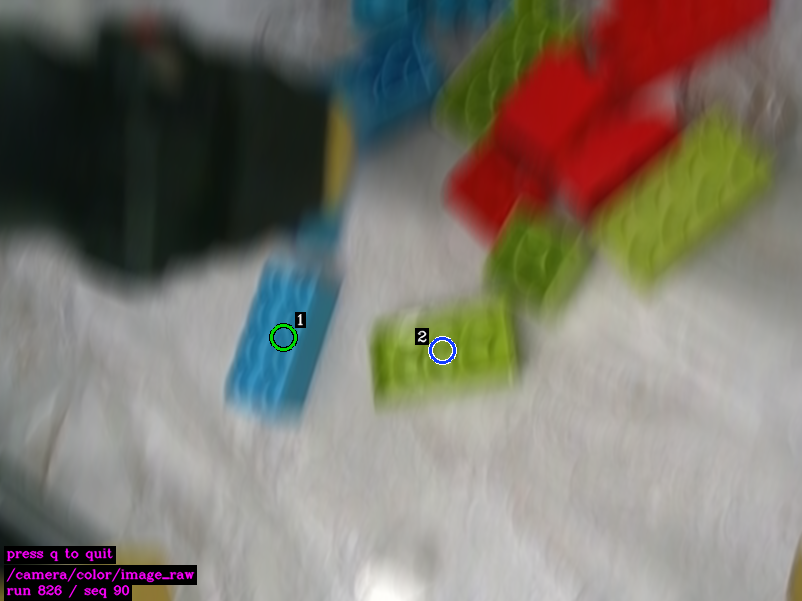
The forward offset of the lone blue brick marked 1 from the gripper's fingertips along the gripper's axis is 230 millimetres.
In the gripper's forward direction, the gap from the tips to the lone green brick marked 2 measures 208 millimetres.
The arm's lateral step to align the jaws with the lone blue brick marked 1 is 84 millimetres left.
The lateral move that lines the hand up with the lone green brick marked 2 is 12 millimetres left.
